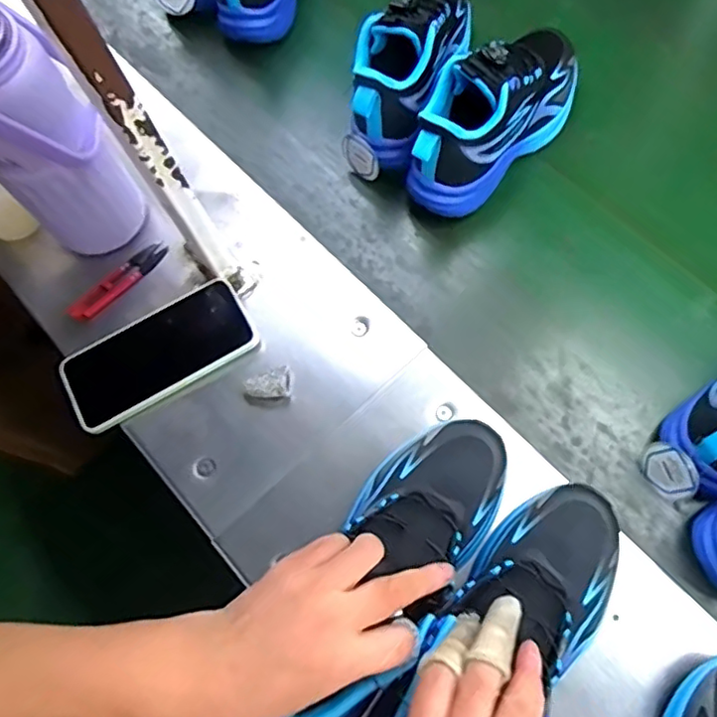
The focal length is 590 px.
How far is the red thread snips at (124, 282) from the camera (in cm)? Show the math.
Edge pixels: (73, 319), (165, 244)
Physical size across the line of sight ≈ 10.9 cm
Apparent size = sqrt((165 - 73)^2 + (319 - 244)^2) = 119 px
Depth = focal length * physical size / apparent size = 590 * 10.9 / 119 = 54.0 cm
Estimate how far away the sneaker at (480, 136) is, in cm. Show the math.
Edge pixels: (406, 190), (568, 40)
Physical size across the line of sight ≈ 21.3 cm
Apparent size = sqrt((568 - 406)^2 + (190 - 40)^2) = 221 px
Depth = focal length * physical size / apparent size = 590 * 21.3 / 221 = 56.9 cm
